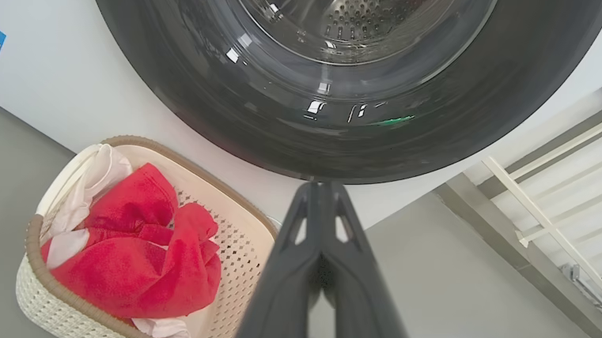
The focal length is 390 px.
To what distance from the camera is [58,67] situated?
1.604ft

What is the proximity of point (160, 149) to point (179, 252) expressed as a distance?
6.48 inches

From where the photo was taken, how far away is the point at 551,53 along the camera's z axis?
353mm

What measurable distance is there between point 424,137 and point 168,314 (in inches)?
13.76

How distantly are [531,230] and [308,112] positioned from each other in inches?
66.41

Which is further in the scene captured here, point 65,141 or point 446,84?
point 65,141

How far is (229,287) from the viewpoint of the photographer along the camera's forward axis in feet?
1.976

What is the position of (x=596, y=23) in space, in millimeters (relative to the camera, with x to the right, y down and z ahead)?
(274, -134, 327)

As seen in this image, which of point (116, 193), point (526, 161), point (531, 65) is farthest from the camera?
point (526, 161)

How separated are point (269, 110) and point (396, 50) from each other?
6.64 inches

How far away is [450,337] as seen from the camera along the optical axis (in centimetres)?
105.5

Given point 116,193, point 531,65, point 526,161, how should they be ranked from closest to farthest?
point 531,65, point 116,193, point 526,161

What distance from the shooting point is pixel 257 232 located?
1.965ft

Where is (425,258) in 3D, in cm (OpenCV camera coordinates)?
(38.6, 27.6, 120.9)

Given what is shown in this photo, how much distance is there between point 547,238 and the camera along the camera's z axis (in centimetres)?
175.4

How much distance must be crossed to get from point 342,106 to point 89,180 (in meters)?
0.317

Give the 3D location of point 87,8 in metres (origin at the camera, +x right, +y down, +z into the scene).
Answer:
(-0.245, -0.184, 0.432)

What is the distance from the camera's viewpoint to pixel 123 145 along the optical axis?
1.672 ft

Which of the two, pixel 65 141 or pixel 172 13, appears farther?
pixel 65 141

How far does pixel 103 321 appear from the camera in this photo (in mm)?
382

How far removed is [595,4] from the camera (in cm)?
31.8

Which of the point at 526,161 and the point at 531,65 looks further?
the point at 526,161

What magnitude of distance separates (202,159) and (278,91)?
0.169 metres
